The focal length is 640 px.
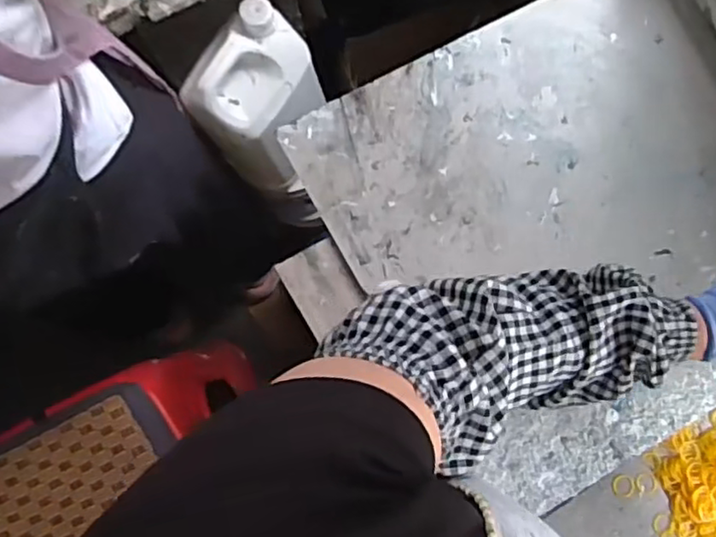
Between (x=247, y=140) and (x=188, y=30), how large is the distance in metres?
0.303

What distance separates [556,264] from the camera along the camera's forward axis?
32.70 inches

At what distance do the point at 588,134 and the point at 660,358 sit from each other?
1.641 feet

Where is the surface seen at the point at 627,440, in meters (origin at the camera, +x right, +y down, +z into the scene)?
(0.357, 0.227, 0.778)

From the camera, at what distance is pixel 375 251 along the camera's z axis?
85.0 cm

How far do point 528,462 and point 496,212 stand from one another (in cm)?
33.3

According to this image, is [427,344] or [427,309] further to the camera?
[427,309]

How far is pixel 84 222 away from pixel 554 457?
591 mm

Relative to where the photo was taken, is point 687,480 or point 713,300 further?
point 687,480

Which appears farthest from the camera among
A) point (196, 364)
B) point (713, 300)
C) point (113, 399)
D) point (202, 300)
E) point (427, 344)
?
point (202, 300)

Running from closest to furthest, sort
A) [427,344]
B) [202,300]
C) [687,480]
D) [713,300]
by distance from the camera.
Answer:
[427,344]
[713,300]
[687,480]
[202,300]

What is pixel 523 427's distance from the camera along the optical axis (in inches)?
31.21

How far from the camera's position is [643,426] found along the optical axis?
77.8 centimetres

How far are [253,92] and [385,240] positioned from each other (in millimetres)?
323

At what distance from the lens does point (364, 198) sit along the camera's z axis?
862 millimetres

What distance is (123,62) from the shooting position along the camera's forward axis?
2.468ft

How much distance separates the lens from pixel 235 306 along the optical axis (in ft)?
5.365

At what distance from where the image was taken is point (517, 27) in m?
0.891

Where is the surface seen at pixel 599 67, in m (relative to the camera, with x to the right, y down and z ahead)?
(0.330, -0.271, 0.868)

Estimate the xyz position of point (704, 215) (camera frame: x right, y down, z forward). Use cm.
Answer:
(47.6, -7.7, 82.4)

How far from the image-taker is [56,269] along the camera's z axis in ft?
2.366

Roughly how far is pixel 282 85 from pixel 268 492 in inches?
35.00

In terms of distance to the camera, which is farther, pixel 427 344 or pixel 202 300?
pixel 202 300
